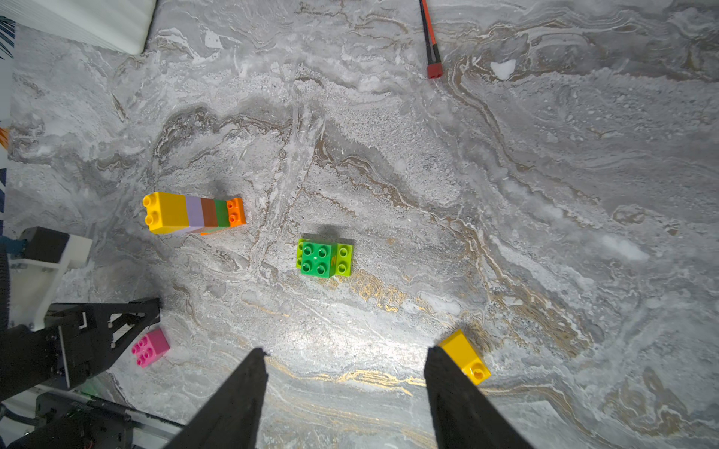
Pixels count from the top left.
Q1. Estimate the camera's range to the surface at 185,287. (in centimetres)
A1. That's 33.9 centimetres.

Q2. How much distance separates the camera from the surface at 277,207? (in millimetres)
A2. I'd say 305 millimetres.

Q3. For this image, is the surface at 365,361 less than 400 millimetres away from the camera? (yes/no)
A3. yes

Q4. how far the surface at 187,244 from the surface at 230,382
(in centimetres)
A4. Around 32.2 centimetres, point to point.

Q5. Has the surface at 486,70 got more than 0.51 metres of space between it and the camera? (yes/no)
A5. no

